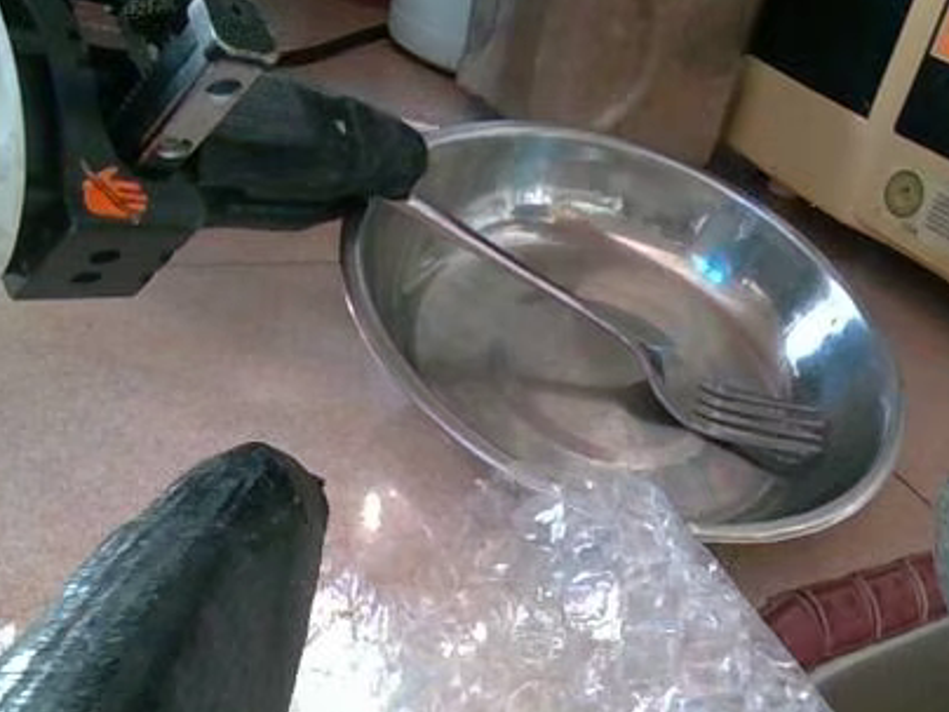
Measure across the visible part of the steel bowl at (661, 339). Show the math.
True size ≈ 16.4 cm
Endpoints: (343, 241), (899, 414)
Size in pixels = √((899 - 343)² + (414 - 241)²) = 582 px
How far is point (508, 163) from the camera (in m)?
0.303
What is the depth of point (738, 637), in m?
0.162
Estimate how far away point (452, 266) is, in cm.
29.3
